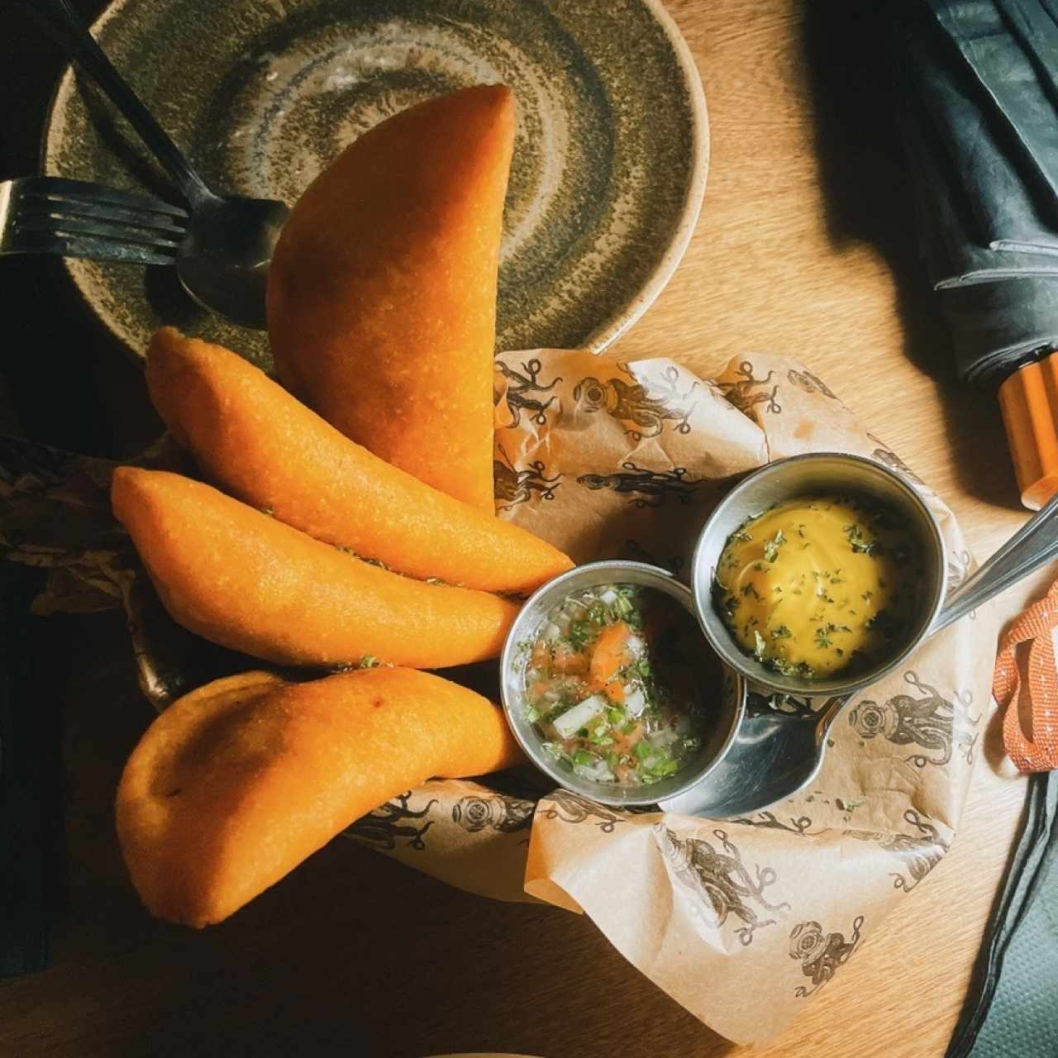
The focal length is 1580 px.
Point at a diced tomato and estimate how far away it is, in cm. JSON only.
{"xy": [611, 653], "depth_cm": 41.4}
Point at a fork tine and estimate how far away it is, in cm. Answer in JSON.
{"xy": [97, 214], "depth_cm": 39.2}
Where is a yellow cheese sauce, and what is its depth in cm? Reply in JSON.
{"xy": [818, 585], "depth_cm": 40.7}
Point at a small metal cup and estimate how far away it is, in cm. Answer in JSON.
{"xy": [818, 483], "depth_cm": 41.7}
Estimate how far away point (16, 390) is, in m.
0.413
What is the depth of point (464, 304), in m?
0.373
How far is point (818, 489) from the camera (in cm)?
41.9
